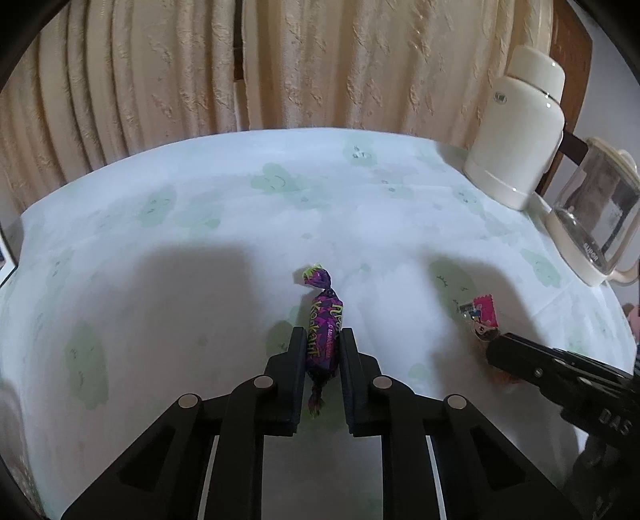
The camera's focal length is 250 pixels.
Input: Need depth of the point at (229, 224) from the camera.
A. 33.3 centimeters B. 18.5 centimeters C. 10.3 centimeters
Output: B
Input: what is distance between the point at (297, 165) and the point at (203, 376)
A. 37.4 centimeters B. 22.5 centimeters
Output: B
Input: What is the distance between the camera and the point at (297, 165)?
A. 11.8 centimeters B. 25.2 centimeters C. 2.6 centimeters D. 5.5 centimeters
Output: B
